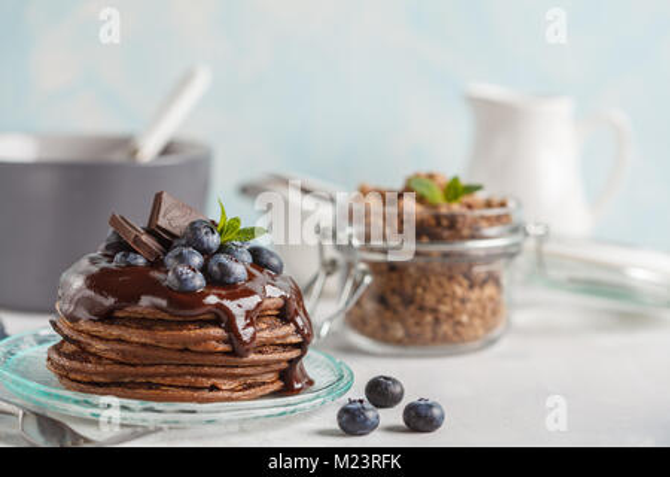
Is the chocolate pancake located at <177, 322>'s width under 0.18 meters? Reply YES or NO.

YES

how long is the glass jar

It measures roughly 0.100 meters.

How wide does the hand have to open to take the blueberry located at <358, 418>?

I'd estimate 0.016 meters.

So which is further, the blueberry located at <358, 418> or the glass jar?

The glass jar, by depth.

